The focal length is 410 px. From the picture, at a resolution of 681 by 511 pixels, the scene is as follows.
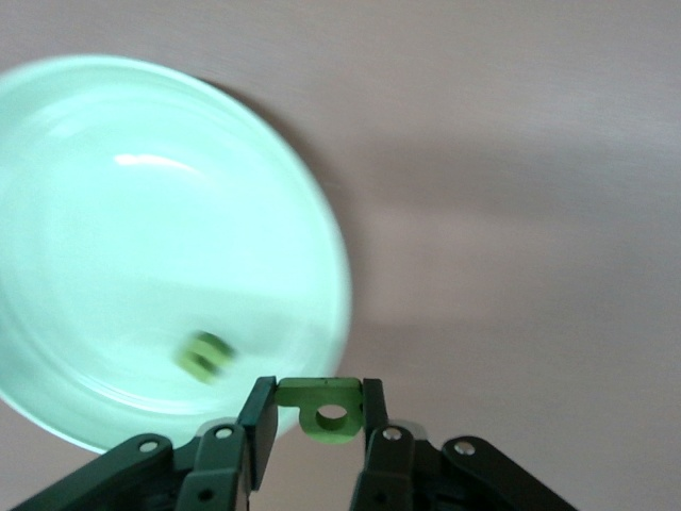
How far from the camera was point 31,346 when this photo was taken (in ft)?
0.730

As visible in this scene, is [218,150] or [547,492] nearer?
[547,492]

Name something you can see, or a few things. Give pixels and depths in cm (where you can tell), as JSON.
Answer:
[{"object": "green plate", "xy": [320, 244], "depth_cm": 19.0}, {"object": "green letter", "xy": [322, 405]}]

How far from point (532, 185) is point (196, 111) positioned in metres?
0.159

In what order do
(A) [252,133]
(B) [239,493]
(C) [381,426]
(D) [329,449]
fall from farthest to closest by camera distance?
(D) [329,449], (A) [252,133], (C) [381,426], (B) [239,493]

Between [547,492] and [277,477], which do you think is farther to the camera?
[277,477]

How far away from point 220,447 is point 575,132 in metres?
0.193

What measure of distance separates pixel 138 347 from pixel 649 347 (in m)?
0.276

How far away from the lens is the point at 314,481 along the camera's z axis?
0.831ft

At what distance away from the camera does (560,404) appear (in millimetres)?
230

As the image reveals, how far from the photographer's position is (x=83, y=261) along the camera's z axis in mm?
213

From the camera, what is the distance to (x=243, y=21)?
0.180 metres

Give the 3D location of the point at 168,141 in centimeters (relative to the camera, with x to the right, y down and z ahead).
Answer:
(-8.2, -5.6, 19.2)

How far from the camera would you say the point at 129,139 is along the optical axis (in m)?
0.193

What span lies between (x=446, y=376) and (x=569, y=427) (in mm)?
80

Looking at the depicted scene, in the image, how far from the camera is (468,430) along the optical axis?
23.7cm

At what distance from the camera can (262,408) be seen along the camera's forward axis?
0.443 ft

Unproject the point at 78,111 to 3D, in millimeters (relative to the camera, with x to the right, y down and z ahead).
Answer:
(-121, -68, 186)
